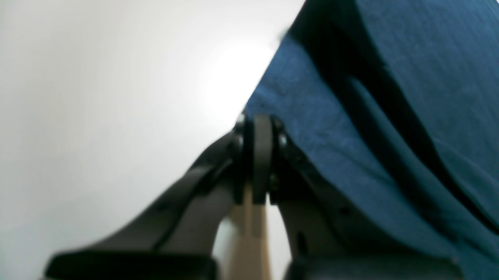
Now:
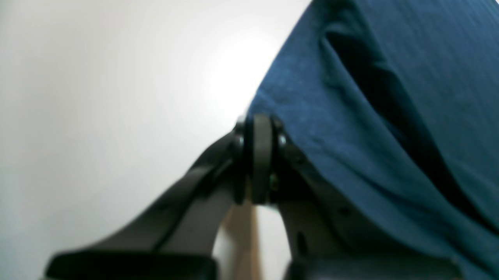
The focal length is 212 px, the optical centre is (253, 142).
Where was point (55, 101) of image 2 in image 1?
[17, 96]
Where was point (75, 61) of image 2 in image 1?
[46, 49]
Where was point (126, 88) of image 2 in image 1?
[106, 84]
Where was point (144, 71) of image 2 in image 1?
[129, 65]
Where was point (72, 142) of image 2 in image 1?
[35, 147]
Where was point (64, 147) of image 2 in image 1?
[25, 153]
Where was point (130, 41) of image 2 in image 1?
[114, 29]
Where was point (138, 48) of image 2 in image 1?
[124, 37]
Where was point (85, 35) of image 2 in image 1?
[61, 19]
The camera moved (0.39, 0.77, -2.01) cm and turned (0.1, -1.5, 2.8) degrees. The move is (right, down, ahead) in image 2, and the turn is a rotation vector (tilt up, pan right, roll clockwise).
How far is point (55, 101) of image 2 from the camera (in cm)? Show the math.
Same point in image 1: (17, 96)
Lens distortion: too large to triangulate
Depth by eye ≈ 12.6 cm
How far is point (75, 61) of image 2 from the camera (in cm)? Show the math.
Same point in image 1: (46, 49)
Lens distortion: too large to triangulate
Depth by eye ≈ 13.4 cm
